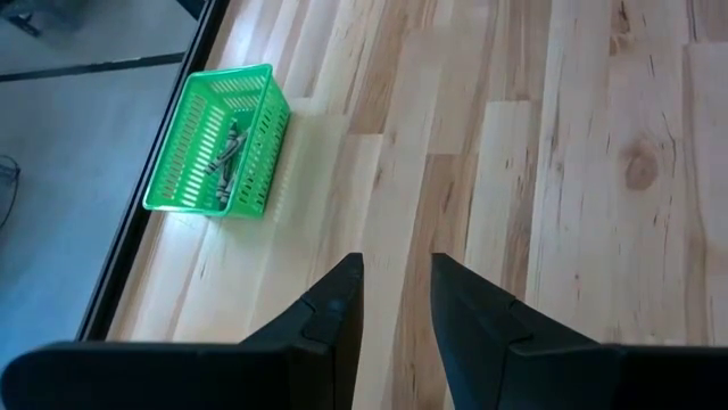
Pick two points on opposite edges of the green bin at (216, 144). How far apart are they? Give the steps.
Actual span ≈ 11.8 cm
Opposite edges: (169, 126), (279, 156)
Span in the image = √((279 − 169)² + (156 − 126)²) = 114 px
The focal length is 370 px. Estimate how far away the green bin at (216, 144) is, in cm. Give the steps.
Depth = focal length × actual span ÷ span in the image = 370 × 11.8 ÷ 114 = 38.3 cm
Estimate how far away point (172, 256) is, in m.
0.40
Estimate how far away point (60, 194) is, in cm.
210.5
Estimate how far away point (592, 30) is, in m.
0.30
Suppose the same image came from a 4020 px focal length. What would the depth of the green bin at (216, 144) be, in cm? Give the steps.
Depth = focal length × actual span ÷ span in the image = 4020 × 11.8 ÷ 114 = 416.1 cm
